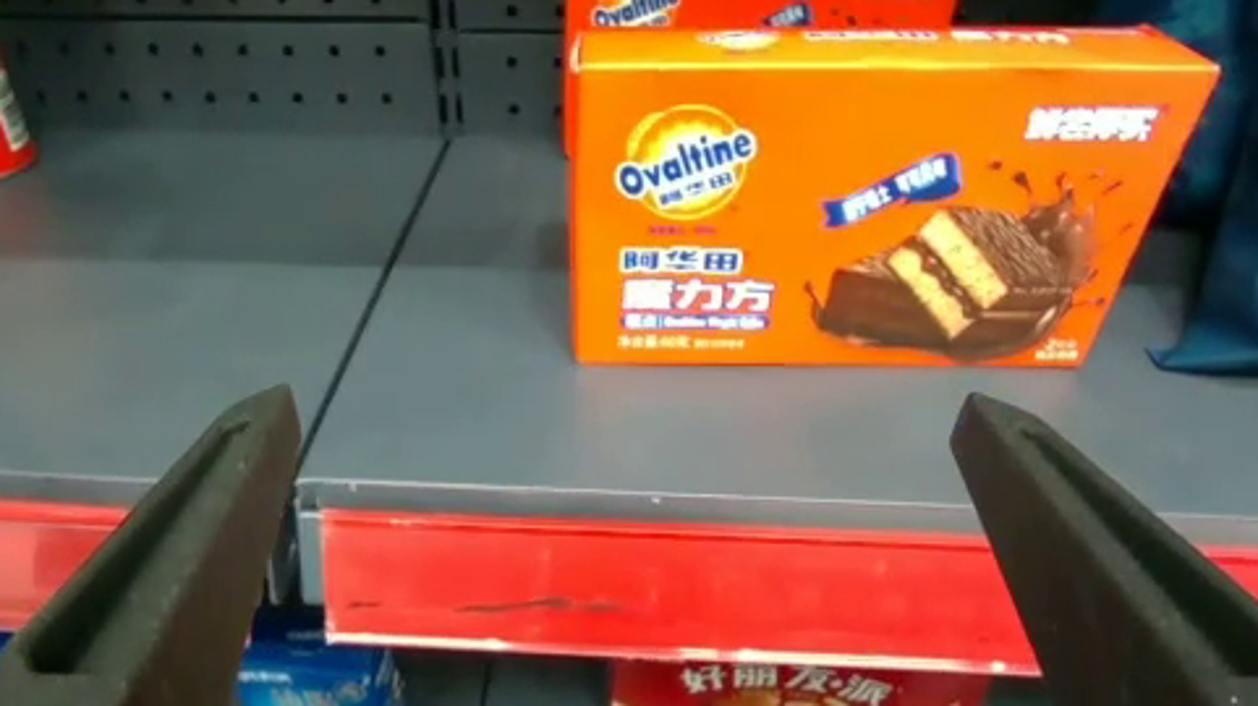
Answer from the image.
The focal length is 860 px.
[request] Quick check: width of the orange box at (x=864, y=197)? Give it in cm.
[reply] 11.0 centimeters
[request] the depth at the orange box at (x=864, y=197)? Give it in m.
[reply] 0.275 meters
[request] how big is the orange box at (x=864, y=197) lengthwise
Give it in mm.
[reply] 186 millimeters
